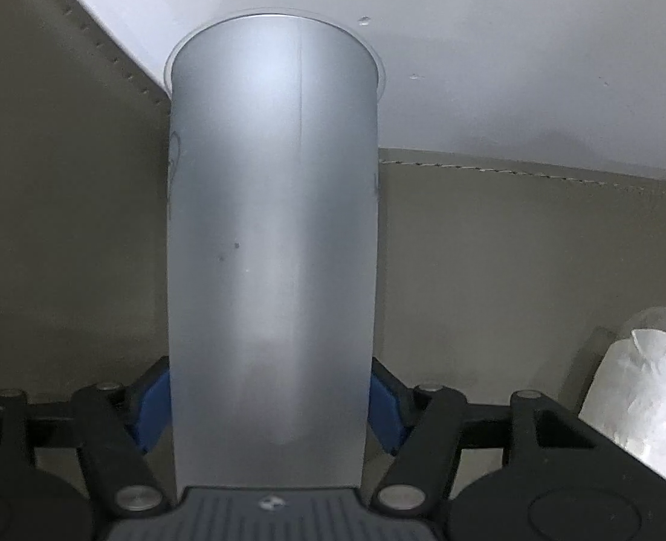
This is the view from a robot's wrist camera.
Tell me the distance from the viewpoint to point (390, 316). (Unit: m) 0.211 metres
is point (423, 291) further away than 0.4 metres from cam no
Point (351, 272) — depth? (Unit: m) 0.119 metres
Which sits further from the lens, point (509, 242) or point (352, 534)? point (509, 242)
